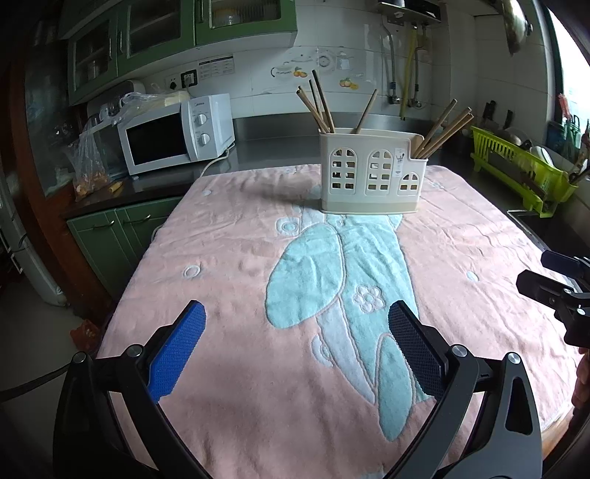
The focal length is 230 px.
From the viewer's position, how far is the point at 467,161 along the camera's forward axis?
80.0 centimetres

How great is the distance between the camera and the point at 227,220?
39.7cm

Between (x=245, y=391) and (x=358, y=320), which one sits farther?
(x=358, y=320)

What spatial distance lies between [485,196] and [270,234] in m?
0.63

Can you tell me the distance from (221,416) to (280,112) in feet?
3.79

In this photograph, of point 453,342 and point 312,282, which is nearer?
point 453,342

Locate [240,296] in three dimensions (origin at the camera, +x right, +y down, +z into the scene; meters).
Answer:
(-0.067, 0.069, 0.261)

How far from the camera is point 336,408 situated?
0.15m

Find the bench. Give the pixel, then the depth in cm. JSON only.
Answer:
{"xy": [229, 258], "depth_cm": 31.6}

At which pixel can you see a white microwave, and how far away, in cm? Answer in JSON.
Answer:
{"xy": [173, 133], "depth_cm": 68.4}

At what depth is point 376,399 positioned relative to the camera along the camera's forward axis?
0.16 meters

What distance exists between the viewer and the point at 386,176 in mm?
355

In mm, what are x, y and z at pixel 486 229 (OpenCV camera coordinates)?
(380, -17, 340)

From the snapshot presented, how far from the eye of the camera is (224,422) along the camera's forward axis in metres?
0.14

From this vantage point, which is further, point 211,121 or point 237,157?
point 237,157

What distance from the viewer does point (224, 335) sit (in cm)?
21.7

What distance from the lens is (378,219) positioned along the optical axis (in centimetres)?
38.4

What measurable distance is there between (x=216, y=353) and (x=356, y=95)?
119.8 centimetres

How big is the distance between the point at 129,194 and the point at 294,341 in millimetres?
771
